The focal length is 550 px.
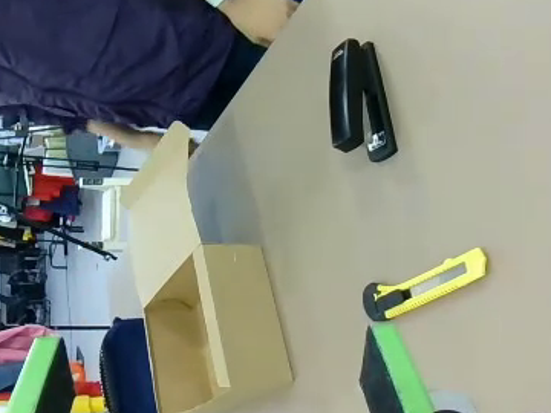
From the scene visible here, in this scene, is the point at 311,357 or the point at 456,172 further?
the point at 311,357

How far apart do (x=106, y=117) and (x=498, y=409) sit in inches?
29.28

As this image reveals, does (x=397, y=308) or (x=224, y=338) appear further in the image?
(x=224, y=338)

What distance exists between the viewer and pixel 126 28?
0.758m

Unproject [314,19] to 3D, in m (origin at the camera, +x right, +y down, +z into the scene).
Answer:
(0.049, -0.219, 0.625)

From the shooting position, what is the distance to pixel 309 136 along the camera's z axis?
62.8 centimetres

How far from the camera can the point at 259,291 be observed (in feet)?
2.207

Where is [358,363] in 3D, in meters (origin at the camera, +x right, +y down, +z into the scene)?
(0.086, 0.157, 0.539)

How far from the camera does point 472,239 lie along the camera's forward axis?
1.422 ft

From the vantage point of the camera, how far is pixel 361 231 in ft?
1.800

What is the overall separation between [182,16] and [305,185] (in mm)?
349

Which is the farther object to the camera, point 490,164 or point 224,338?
point 224,338

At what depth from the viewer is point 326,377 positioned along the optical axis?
58.2 cm

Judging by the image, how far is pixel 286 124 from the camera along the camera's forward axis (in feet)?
2.195

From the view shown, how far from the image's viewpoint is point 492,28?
0.415 m

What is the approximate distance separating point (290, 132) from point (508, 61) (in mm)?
312

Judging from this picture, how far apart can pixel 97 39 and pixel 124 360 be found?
1.940ft
